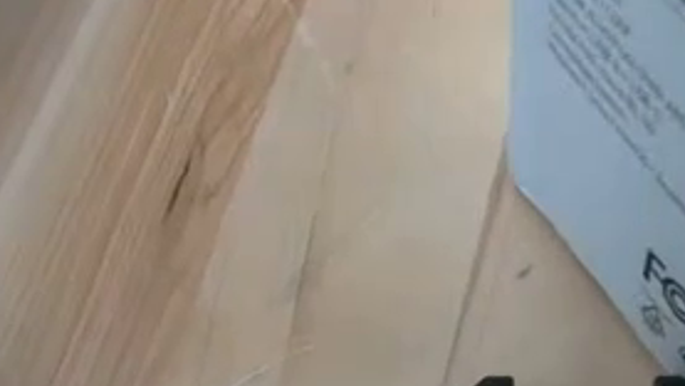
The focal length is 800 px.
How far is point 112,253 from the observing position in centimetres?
15.0

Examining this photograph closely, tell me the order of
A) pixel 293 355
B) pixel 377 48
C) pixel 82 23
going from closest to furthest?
pixel 293 355
pixel 377 48
pixel 82 23

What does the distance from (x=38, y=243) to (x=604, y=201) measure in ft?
0.338

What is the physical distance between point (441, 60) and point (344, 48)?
19 millimetres

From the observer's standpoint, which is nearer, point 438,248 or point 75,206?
point 438,248

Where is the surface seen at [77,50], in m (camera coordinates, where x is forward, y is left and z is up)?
(0.175, 0.050, 0.027)

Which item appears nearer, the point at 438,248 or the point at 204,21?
the point at 438,248

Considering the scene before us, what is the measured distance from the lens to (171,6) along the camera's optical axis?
0.174 meters

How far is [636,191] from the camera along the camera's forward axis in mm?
89

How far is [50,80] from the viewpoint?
6.82 inches

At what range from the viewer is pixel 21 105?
0.566 feet

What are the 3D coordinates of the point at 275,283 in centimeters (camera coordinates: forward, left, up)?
(13.7, 1.0, -1.5)

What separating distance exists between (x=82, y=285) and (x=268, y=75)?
49 mm

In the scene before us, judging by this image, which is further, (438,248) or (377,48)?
(377,48)

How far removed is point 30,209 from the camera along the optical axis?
160 mm

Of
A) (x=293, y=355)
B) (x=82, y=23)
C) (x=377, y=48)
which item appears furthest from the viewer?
(x=82, y=23)

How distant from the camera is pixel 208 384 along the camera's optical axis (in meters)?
0.132

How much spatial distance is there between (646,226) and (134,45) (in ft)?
0.376

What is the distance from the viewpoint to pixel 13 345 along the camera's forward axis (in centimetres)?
14.7

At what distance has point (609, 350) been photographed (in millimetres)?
113

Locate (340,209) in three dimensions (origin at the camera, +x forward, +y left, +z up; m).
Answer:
(0.139, 0.000, -0.003)

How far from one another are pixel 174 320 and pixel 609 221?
75 millimetres

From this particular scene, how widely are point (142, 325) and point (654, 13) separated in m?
0.100
